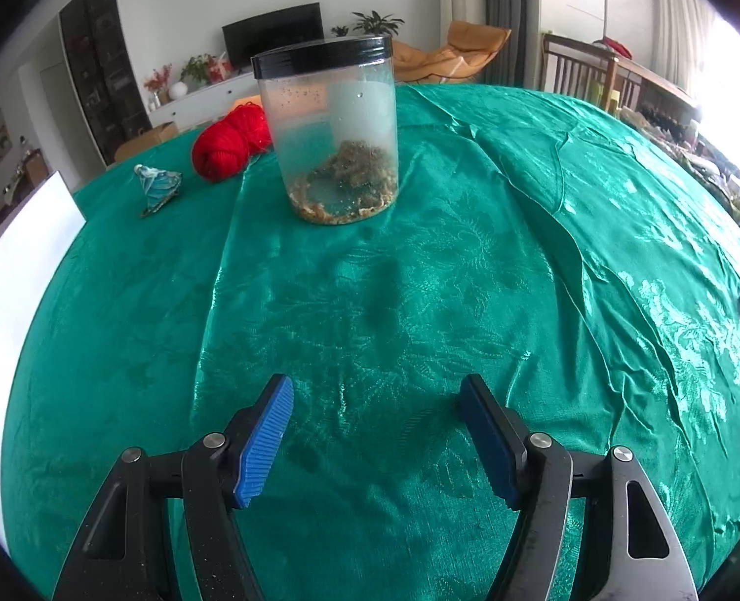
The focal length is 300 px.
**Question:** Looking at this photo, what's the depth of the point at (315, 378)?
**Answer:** ~12.8 cm.

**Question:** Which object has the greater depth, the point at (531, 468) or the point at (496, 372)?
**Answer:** The point at (496, 372).

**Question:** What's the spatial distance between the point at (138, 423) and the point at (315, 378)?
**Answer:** ~10.3 cm.

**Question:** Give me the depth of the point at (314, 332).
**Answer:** ~14.2 cm.

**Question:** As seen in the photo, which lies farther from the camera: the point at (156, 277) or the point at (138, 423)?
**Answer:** The point at (156, 277).

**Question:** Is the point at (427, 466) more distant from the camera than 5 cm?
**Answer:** Yes.

